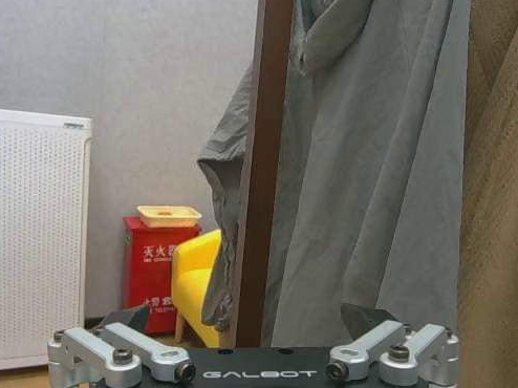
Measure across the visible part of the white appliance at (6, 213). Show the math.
Physical span ≈ 93.7 cm
Opposite edges: (3, 110), (11, 367)
Span in the image = sqrt((11 - 3)^2 + (367 - 110)^2) = 257 px
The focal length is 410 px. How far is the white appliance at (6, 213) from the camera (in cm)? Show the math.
Distance from the camera = focal length * physical span / span in the image = 410 * 93.7 / 257 = 149.5 cm
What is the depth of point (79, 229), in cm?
154.3
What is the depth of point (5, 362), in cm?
152.2
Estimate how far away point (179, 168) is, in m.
2.059
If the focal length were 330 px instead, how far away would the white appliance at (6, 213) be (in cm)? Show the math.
Distance from the camera = focal length * physical span / span in the image = 330 * 93.7 / 257 = 120.3 cm
